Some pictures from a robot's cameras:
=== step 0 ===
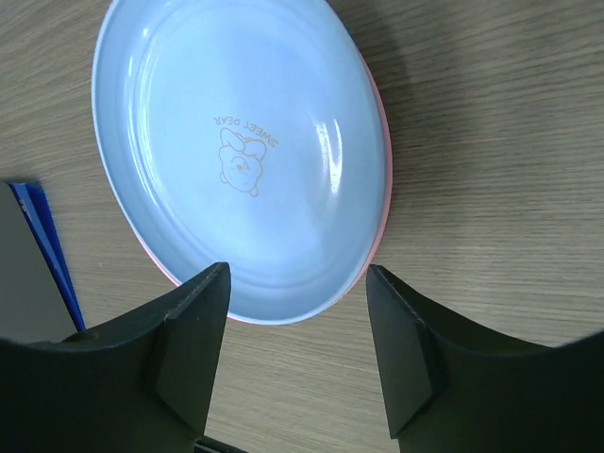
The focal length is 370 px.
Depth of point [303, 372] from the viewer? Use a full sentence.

The depth of point [303, 372] is 266 mm.

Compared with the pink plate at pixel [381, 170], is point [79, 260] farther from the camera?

yes

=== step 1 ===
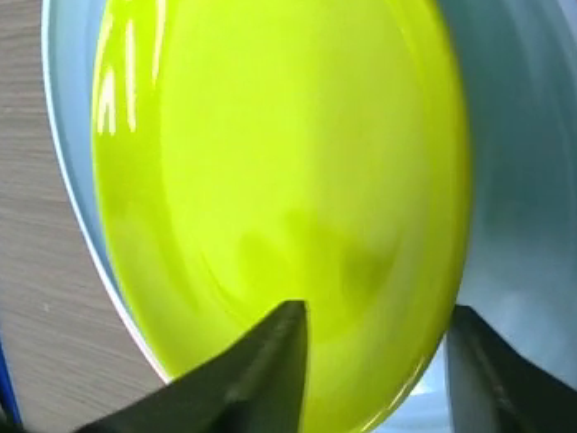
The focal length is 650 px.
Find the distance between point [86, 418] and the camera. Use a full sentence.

Seen from the camera, point [86, 418] lies at a depth of 366 mm.

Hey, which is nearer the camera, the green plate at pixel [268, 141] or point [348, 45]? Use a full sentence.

Comparing how far the green plate at pixel [268, 141] and point [348, 45] are from the camera, the nearer is point [348, 45].

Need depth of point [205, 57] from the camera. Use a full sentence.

In camera coordinates, point [205, 57] has a depth of 185 mm.

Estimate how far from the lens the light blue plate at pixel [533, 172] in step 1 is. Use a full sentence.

The z-distance from the camera to the light blue plate at pixel [533, 172] in step 1 is 143 mm.

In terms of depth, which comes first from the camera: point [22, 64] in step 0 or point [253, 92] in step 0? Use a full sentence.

Of point [22, 64] in step 0 and point [253, 92] in step 0, the lower depth value goes to point [253, 92] in step 0.

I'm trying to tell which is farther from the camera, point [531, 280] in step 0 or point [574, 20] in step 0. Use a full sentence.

As for point [531, 280] in step 0 and point [574, 20] in step 0, the farther away is point [531, 280] in step 0.

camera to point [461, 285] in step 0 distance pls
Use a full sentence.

The distance from the camera to point [461, 285] in step 0 comes out to 192 mm.

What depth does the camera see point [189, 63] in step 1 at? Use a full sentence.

From the lens, point [189, 63] in step 1 is about 190 mm away.

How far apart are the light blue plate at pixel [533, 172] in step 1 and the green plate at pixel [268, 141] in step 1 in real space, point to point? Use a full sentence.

The distance of the light blue plate at pixel [533, 172] in step 1 from the green plate at pixel [268, 141] in step 1 is about 71 mm.

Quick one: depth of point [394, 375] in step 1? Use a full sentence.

Seen from the camera, point [394, 375] in step 1 lies at a depth of 142 mm.

